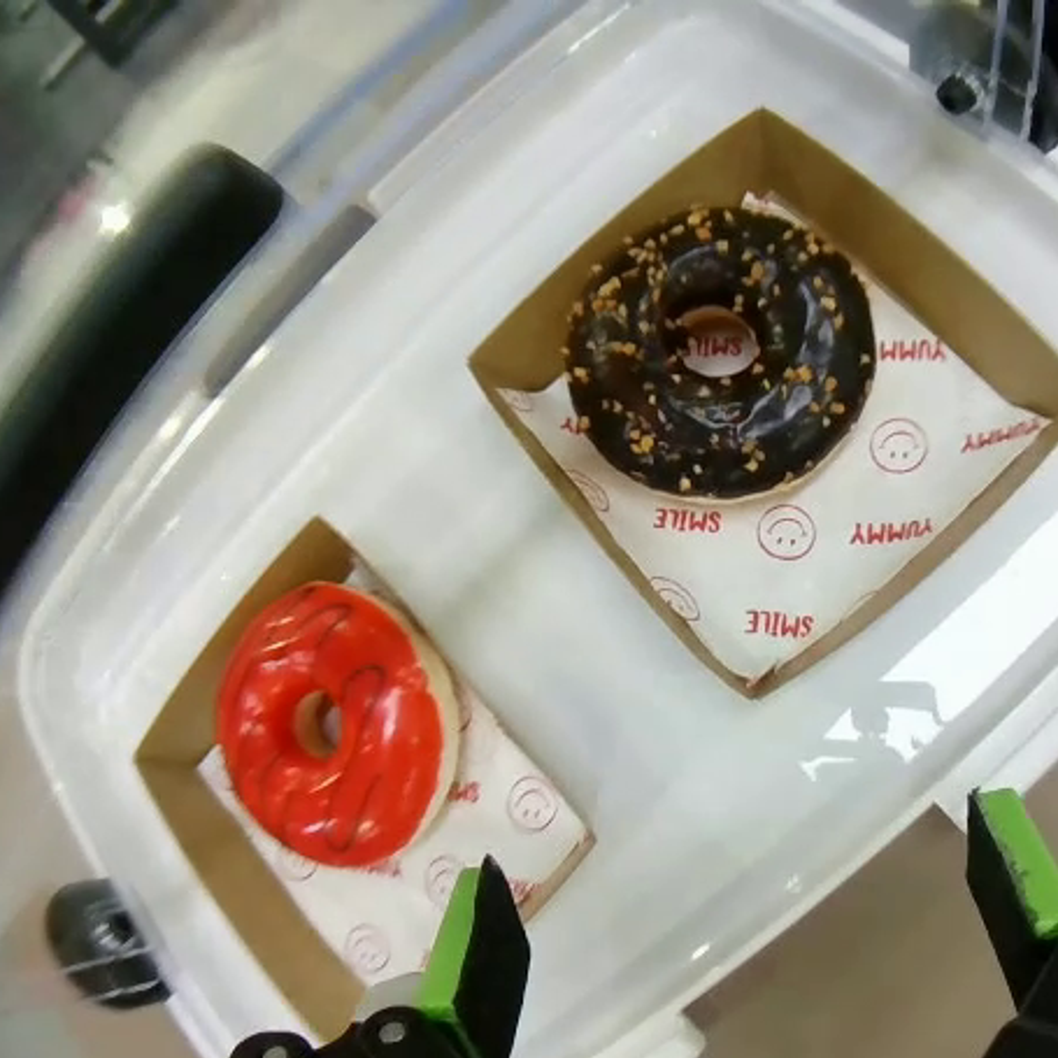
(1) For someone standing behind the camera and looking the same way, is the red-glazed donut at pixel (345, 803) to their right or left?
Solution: left
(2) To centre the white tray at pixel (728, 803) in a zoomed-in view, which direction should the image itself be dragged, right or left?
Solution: left
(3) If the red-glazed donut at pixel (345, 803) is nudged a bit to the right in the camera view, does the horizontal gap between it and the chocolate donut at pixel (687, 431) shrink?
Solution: yes
